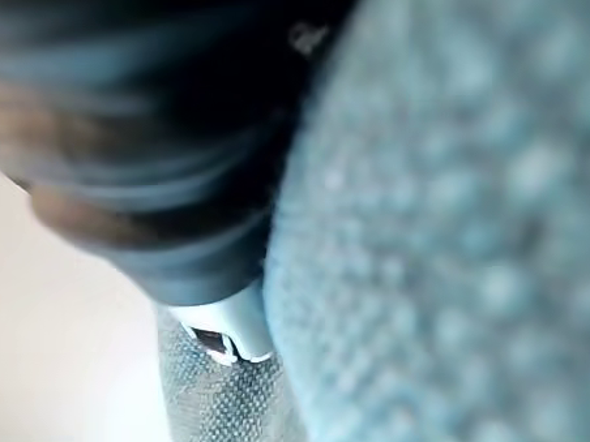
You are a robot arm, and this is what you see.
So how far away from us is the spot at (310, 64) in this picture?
7.2 centimeters
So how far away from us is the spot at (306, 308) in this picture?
8.3 centimeters
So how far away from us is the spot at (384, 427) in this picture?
6.5 centimeters
